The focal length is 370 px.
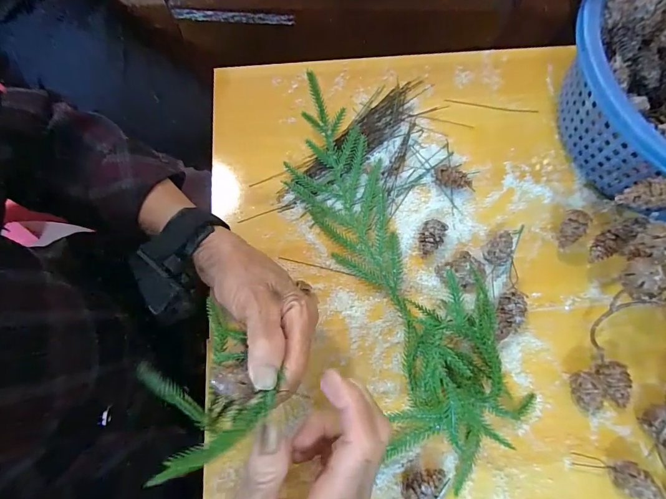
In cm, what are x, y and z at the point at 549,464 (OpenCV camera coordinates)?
(17.3, 17.2, 29.5)

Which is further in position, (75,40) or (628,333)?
(75,40)

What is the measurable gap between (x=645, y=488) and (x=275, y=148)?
1.380 ft

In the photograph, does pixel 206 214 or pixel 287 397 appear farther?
pixel 206 214

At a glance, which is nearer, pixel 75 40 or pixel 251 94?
pixel 251 94

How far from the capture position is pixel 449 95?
1.334 feet

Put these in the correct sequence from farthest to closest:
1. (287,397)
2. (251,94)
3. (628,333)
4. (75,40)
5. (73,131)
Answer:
(75,40) > (251,94) > (628,333) > (73,131) > (287,397)

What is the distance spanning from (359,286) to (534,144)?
24.2 cm

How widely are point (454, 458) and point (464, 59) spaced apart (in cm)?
41.0

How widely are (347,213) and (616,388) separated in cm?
26.7

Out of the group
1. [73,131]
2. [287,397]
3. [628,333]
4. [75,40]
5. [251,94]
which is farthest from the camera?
[75,40]

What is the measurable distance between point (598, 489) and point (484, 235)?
0.727 feet

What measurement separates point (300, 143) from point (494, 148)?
20.2cm

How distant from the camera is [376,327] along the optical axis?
326 millimetres

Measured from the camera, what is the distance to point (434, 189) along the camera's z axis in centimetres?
36.5

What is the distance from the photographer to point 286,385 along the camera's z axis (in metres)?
0.225

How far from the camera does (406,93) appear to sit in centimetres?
40.3

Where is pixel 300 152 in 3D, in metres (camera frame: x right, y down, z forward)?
(-0.033, -0.099, 0.378)

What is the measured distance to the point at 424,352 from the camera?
31.2 cm

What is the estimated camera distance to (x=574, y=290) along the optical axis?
1.110 feet

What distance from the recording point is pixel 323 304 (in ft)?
1.091

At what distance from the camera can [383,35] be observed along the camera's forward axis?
0.637 meters

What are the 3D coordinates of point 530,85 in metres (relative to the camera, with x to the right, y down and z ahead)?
(0.221, -0.184, 0.413)
